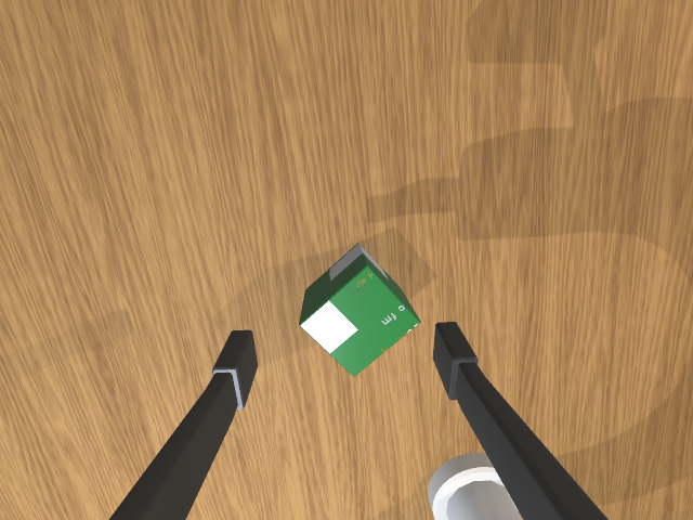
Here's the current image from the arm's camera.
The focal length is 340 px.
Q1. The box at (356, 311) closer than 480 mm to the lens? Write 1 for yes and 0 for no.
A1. 1

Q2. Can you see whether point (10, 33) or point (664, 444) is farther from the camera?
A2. point (664, 444)

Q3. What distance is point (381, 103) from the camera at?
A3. 251 mm

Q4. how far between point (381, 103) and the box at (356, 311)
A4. 153 mm

